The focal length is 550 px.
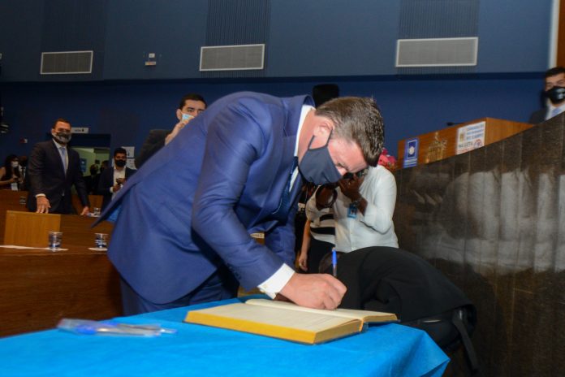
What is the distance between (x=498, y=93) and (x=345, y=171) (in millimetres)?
6754

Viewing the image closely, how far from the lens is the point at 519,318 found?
2121 millimetres

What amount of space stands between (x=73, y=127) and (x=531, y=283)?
9660mm

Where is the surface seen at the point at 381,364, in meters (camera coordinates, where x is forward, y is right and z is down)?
(0.91, 0.16, 0.29)

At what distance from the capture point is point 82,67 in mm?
9703

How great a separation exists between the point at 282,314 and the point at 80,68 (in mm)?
9600

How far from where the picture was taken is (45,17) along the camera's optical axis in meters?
10.0

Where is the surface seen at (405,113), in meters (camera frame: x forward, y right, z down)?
(8.05, 1.80, -1.10)

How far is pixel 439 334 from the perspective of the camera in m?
2.03

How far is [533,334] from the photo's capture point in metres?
2.00

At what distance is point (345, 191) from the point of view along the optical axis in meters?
3.09

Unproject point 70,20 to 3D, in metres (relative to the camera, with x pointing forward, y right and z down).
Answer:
(9.90, -3.81, -3.01)

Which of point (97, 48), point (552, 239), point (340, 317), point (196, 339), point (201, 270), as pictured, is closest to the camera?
point (196, 339)

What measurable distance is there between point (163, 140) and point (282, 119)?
1682 mm

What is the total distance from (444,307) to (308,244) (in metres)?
2.08

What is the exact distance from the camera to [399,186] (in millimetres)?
4207

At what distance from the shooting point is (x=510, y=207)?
2.25 meters

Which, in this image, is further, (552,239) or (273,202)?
(552,239)

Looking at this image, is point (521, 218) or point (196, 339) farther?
point (521, 218)

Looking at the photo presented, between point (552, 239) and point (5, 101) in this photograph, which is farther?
point (5, 101)

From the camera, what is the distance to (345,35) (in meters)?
8.11

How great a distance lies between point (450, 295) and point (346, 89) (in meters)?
6.68

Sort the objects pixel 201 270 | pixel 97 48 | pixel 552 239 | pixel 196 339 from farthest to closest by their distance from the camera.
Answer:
pixel 97 48 → pixel 552 239 → pixel 201 270 → pixel 196 339
